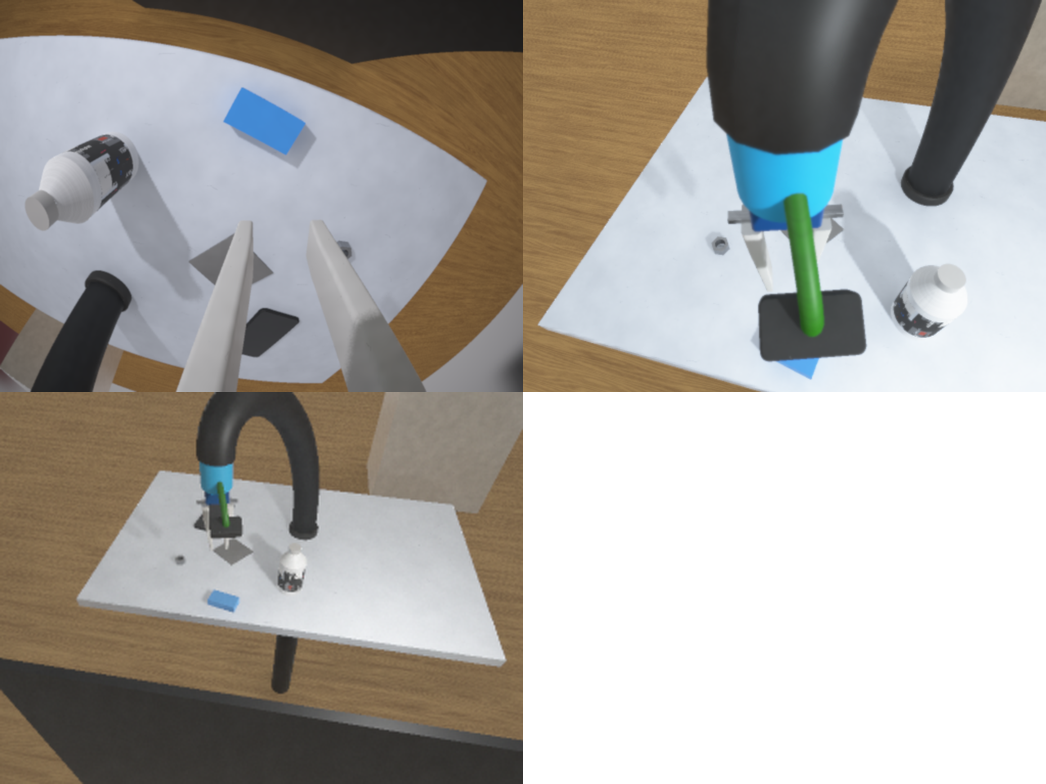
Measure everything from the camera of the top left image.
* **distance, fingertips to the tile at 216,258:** 0.221 m.
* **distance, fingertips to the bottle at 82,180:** 0.166 m.
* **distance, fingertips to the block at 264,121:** 0.143 m.
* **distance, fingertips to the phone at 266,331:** 0.345 m.
